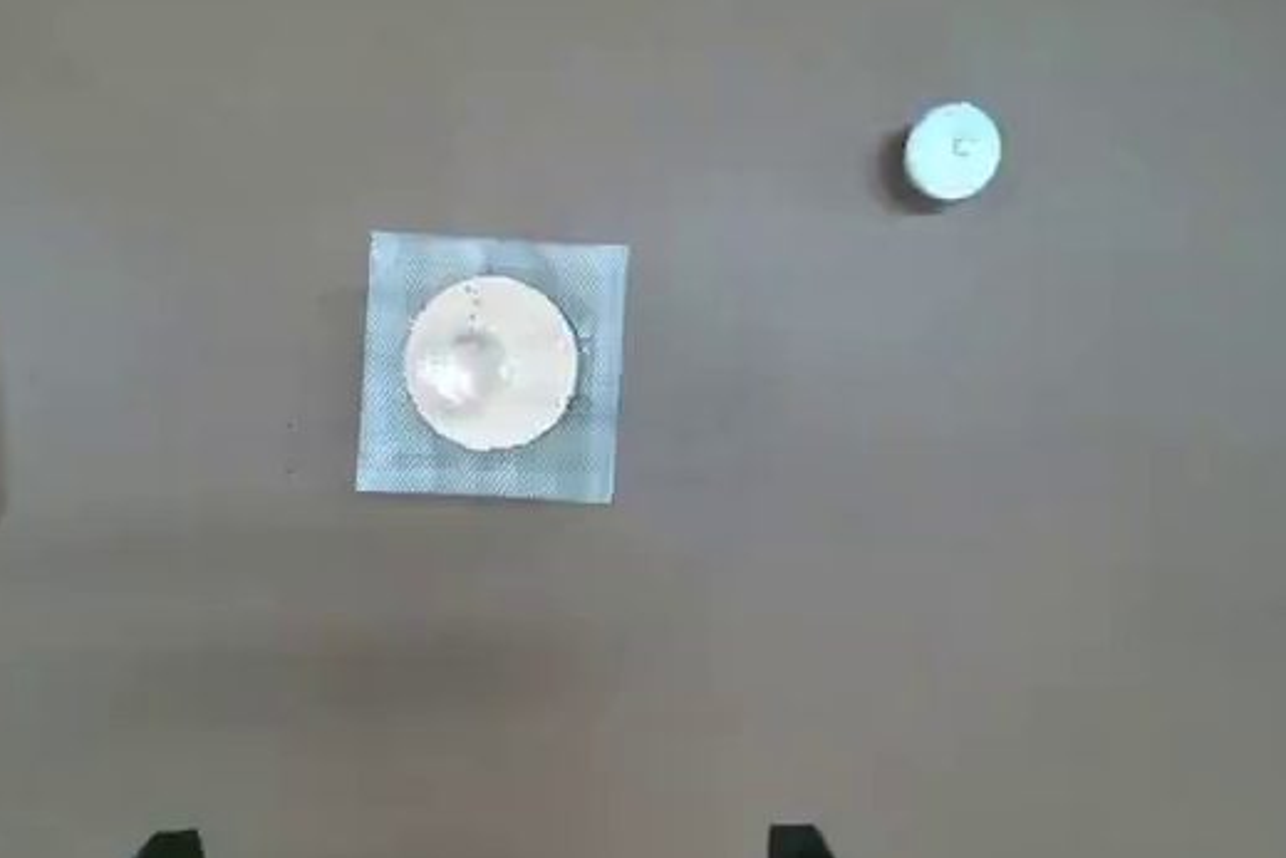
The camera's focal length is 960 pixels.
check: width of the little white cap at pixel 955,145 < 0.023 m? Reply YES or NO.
NO.
